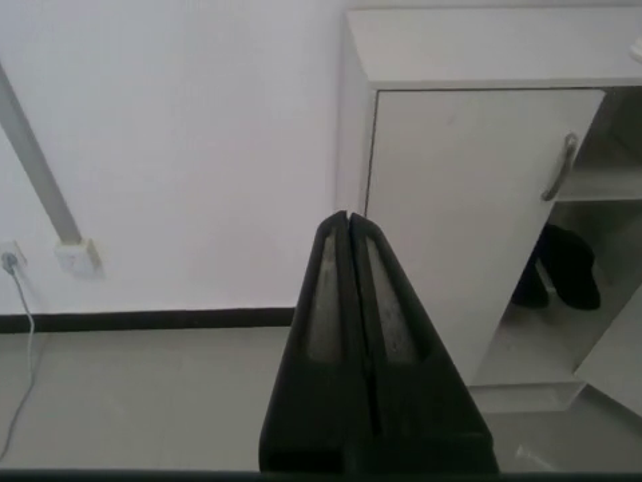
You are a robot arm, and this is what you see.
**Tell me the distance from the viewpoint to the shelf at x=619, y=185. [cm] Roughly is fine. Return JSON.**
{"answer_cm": 77}

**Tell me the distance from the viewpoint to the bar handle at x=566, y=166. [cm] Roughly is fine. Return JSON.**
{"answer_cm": 59}

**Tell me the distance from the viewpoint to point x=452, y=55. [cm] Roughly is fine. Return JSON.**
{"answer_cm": 57}

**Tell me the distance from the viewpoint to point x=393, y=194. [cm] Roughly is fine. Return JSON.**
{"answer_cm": 62}

